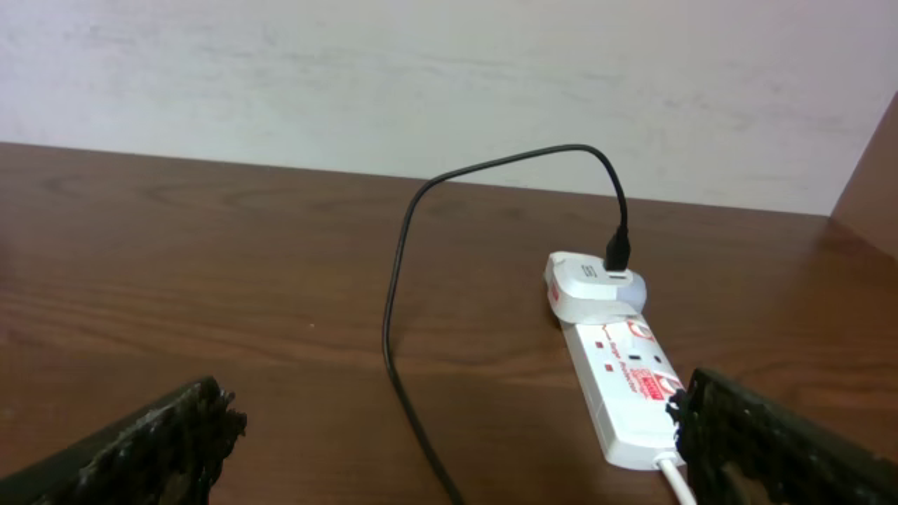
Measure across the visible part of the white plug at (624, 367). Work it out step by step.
Real size ~ 15.6 cm
Edges: (584, 255), (659, 465)
Size in pixels = sqrt((659 - 584)**2 + (465 - 255)**2) = 223 px
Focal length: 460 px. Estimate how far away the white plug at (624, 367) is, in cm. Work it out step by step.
Depth = focal length * real size / size in pixels = 460 * 15.6 / 223 = 32.2 cm
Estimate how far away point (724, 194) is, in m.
0.639
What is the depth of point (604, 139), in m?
0.597
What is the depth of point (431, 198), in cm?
57.0
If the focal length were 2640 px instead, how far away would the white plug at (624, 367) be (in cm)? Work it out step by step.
Depth = focal length * real size / size in pixels = 2640 * 15.6 / 223 = 184.7 cm
